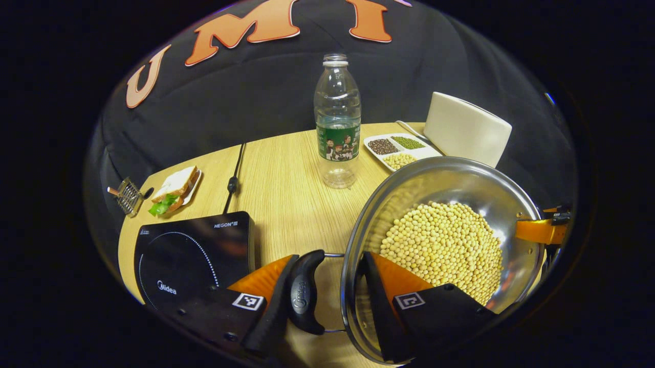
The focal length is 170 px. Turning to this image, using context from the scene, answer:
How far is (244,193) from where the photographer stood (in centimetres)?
24.9

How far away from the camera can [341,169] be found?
0.22 m

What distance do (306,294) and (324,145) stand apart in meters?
0.18

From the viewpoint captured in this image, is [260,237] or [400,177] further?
[260,237]

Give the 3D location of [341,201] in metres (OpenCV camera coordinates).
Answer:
(0.022, 0.027, 0.230)

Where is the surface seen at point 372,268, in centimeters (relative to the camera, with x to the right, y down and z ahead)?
(3.4, 7.1, 10.4)

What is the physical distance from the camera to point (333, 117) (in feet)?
0.55

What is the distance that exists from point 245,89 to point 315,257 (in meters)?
0.45

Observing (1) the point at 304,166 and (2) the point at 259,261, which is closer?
(2) the point at 259,261

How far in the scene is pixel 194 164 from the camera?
348 millimetres

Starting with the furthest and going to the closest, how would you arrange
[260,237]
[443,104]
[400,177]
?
[443,104] → [260,237] → [400,177]

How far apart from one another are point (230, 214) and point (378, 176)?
9.33 inches

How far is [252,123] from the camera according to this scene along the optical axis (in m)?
0.39

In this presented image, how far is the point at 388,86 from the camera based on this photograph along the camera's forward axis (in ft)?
1.26

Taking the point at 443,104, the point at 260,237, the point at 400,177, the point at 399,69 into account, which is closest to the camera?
the point at 400,177

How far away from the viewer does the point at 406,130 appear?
0.43m

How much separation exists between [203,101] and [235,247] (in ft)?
1.46

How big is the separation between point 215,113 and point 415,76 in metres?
0.63

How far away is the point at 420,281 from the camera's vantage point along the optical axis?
0.08 m

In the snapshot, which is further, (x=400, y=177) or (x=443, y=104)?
(x=443, y=104)

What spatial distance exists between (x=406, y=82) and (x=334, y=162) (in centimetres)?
44.7

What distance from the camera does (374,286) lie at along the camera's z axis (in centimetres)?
8.2

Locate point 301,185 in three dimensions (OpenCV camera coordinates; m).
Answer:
(-0.039, 0.002, 0.261)
